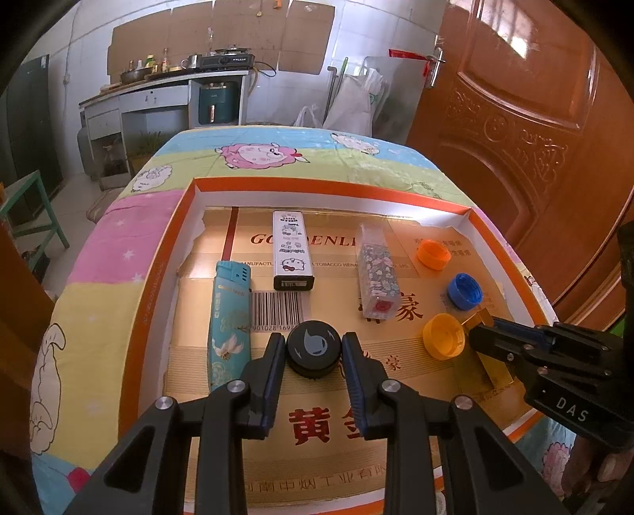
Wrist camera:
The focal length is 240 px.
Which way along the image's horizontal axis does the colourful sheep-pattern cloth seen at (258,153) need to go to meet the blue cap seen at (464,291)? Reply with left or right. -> Right.
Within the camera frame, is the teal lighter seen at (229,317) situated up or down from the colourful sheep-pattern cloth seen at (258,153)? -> Down.
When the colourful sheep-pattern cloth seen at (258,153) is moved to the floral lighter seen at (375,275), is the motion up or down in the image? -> Down.
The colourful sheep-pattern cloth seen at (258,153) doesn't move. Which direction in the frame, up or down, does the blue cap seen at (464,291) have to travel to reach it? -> Up.
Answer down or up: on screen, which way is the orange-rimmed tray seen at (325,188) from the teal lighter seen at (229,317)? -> Up.
